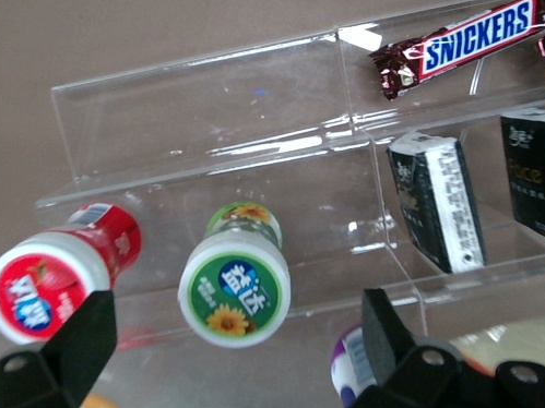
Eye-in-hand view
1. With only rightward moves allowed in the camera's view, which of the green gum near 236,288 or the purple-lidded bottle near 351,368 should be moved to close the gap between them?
the green gum
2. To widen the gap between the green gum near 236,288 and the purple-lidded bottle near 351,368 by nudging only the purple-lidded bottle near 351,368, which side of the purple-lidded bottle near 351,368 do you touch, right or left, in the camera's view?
left
